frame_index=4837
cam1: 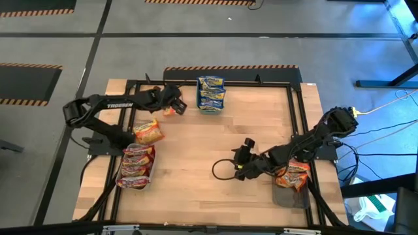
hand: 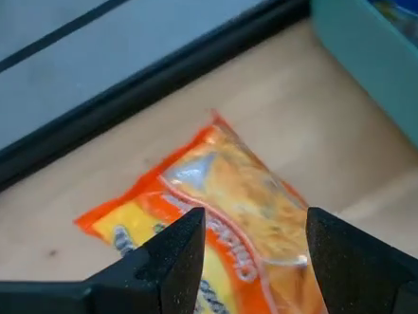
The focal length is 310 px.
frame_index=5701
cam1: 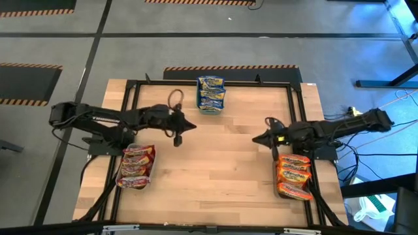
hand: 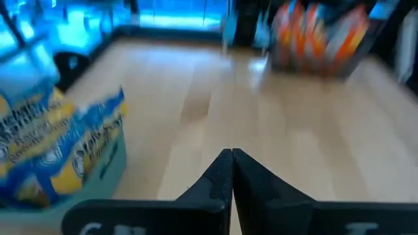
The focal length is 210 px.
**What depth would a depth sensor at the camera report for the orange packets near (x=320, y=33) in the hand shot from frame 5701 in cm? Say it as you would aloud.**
Forty-five centimetres.

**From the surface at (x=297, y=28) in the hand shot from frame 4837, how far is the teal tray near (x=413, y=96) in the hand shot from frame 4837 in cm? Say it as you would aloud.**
Twelve centimetres.

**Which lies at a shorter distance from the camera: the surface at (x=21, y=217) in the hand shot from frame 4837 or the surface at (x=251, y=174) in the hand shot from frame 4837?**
The surface at (x=251, y=174) in the hand shot from frame 4837.

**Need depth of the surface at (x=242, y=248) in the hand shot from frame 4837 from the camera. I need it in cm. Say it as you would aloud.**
Seventeen centimetres.

